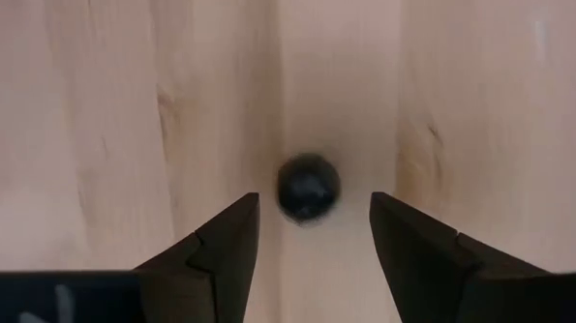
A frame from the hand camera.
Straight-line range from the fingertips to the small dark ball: 0.4 inches.
